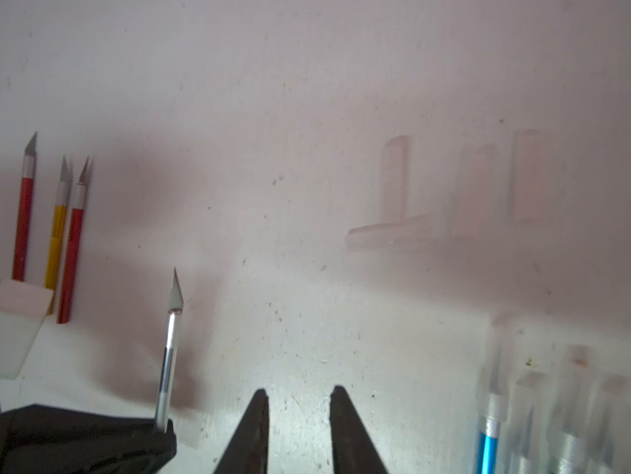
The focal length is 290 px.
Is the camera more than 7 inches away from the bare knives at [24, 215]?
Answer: Yes
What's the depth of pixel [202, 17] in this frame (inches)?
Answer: Approx. 8.8 inches
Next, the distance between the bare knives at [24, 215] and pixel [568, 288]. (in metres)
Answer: Approx. 0.421 metres
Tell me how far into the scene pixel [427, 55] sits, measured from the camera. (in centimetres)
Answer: Approx. 17.5 centimetres
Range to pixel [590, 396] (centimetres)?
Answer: Approx. 14.3 centimetres
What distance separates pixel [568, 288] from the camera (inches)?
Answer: Approx. 5.9 inches
